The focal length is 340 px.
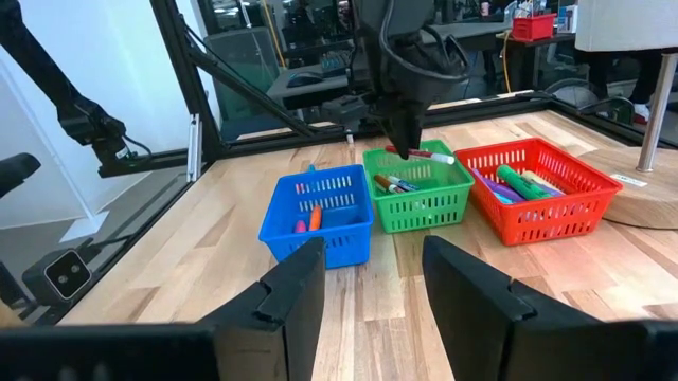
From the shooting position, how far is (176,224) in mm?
520

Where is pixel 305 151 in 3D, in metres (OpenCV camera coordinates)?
(-0.074, -0.082, 0.727)

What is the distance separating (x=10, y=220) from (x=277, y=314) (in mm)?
3160

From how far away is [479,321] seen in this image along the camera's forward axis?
0.229 feet

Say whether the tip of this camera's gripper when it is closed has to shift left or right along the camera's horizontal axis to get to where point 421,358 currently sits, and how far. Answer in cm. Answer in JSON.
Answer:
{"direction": "right", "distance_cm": 4.8}

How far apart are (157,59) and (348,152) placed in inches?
106.04

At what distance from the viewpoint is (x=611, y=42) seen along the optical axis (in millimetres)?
319

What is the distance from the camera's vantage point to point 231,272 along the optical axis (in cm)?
38.5

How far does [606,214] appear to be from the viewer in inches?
13.88

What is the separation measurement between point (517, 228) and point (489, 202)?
38 millimetres

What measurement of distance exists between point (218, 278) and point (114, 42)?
2.696 meters

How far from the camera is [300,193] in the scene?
1.516 ft

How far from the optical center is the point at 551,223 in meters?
0.324

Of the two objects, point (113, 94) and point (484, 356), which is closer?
point (484, 356)

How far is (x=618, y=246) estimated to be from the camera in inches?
12.46

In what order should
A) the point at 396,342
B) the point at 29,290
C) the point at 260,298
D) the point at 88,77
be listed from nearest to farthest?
the point at 260,298
the point at 396,342
the point at 29,290
the point at 88,77

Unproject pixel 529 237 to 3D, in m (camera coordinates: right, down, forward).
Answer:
(0.183, 0.045, 0.334)

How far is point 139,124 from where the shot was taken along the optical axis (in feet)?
8.342

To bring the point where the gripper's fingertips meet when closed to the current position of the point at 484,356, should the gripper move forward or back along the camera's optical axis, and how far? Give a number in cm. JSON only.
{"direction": "back", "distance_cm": 4.0}

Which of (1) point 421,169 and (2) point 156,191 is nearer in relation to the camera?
(1) point 421,169

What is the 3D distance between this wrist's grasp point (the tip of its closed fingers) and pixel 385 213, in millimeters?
269

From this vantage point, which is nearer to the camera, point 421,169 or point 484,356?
point 484,356

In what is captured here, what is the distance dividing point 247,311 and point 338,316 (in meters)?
0.253

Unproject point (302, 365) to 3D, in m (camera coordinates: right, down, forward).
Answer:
(-0.008, 0.038, 0.075)

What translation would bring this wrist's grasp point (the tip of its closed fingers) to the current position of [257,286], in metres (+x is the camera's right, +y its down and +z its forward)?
(-0.028, 0.002, -0.036)

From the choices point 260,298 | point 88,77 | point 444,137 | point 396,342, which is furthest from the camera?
point 88,77

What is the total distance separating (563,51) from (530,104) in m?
1.856
